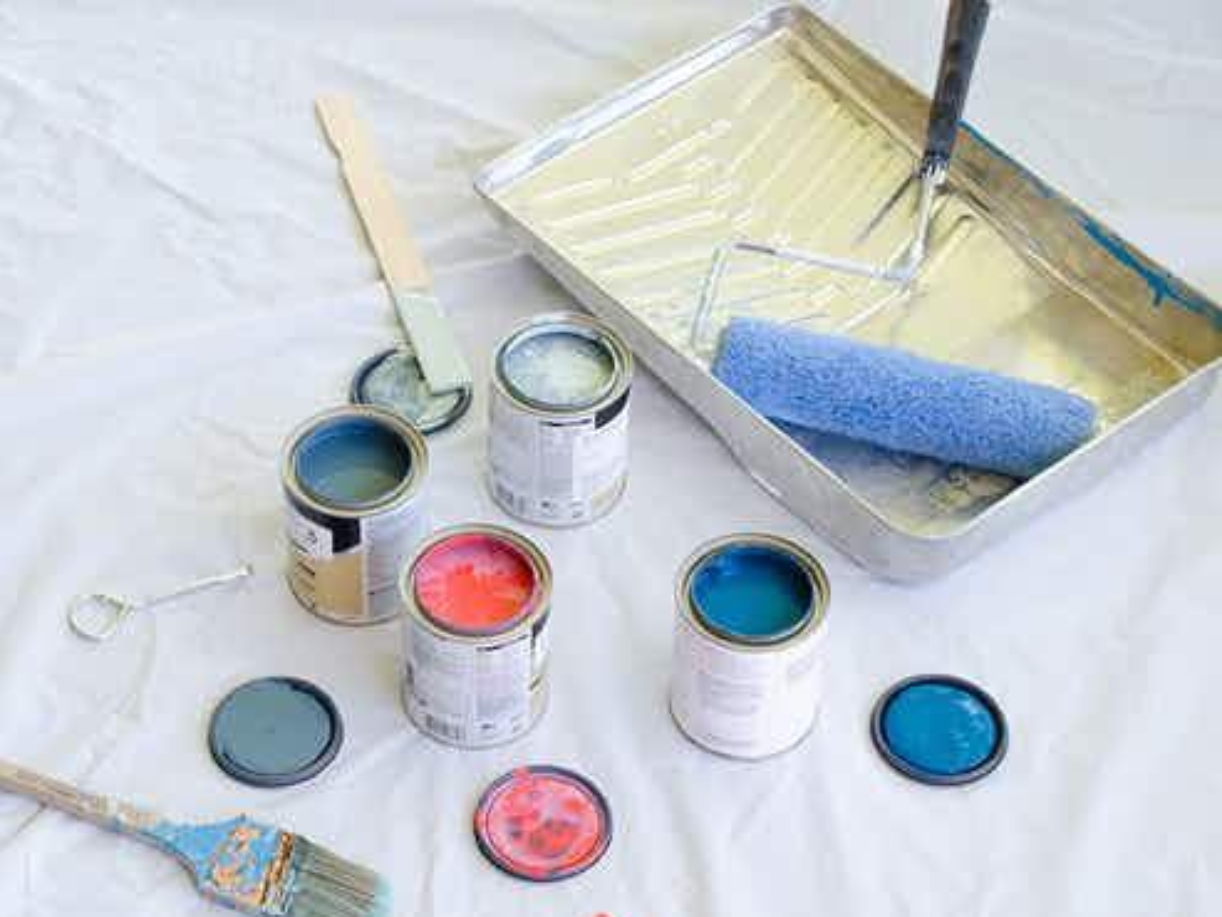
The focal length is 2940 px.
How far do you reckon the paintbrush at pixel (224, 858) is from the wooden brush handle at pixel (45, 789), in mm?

It comes to 114 mm.

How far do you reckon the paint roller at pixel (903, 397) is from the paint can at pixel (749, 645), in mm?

It comes to 228 mm.

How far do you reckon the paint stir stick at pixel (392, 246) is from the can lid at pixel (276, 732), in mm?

It comes to 403 mm.

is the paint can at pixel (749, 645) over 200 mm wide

No.

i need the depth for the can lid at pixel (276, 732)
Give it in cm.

Somewhere near 168.2 cm.

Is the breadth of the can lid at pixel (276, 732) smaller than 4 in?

Yes.

